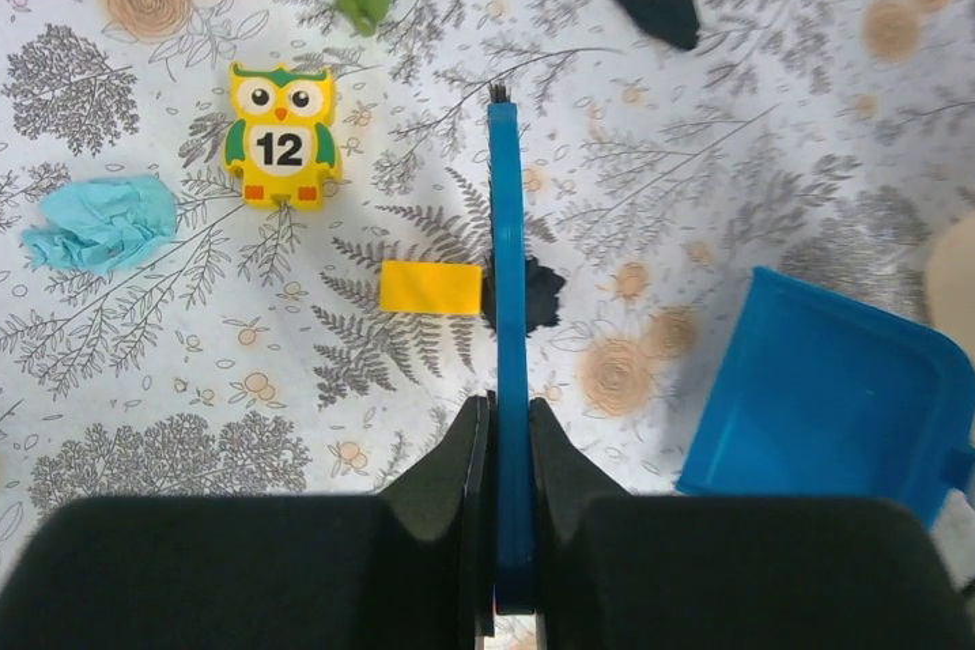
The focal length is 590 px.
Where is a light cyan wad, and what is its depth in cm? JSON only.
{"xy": [102, 222], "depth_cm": 27.4}
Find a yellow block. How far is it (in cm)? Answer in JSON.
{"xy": [433, 288], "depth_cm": 29.4}
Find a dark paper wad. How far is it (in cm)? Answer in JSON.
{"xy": [543, 294], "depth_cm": 31.0}
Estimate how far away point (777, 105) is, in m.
0.353
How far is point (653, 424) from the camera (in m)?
0.342
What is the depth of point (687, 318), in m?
0.345
